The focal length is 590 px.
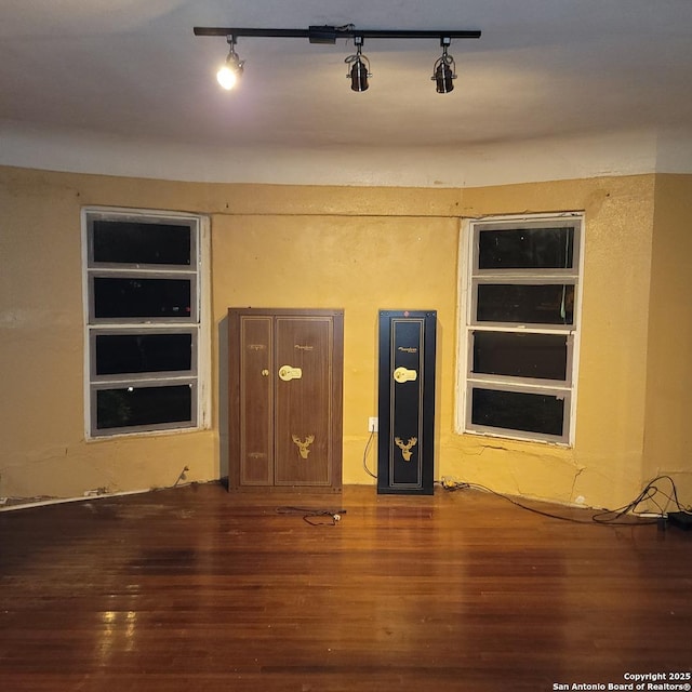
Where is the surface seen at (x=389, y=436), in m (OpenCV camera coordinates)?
(0.33, 0.68, 4.43)

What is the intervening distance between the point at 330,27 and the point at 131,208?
8.18 ft

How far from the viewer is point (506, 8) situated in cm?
222

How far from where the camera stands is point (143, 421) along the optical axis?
179 inches

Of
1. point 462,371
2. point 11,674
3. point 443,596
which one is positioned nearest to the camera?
point 11,674

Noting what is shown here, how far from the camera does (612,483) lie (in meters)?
4.10

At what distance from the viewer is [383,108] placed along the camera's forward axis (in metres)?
3.36

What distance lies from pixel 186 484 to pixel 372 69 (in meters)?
3.32

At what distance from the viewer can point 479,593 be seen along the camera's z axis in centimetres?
301

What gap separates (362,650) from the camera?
99.8 inches

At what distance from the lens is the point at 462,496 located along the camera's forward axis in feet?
14.5

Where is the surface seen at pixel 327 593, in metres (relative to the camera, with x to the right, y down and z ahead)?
(-0.10, 1.26, 2.99)

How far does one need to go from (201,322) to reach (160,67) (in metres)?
2.18

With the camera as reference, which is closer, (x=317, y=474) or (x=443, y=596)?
(x=443, y=596)

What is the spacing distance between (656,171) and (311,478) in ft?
10.5

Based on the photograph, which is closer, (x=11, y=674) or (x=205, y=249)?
(x=11, y=674)

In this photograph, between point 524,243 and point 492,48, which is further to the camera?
point 524,243

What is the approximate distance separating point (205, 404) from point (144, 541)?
4.37ft

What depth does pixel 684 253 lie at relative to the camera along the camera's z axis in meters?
3.93

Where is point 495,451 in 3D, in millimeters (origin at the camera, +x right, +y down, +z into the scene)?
(1153, 812, 4512)

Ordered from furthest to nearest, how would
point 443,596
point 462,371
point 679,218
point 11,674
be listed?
point 462,371 > point 679,218 > point 443,596 > point 11,674

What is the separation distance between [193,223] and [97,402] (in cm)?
155

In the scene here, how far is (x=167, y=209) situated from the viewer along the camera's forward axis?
4.41m
